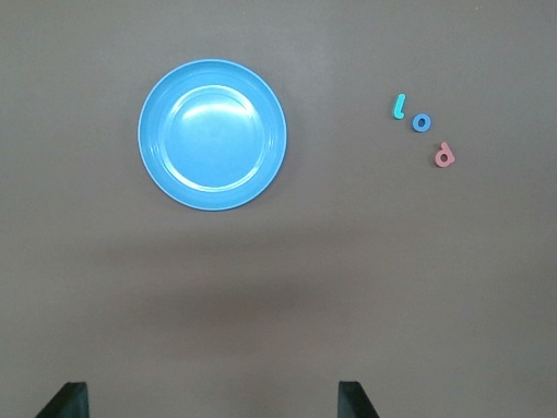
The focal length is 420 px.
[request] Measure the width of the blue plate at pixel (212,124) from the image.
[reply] 19.8 centimeters
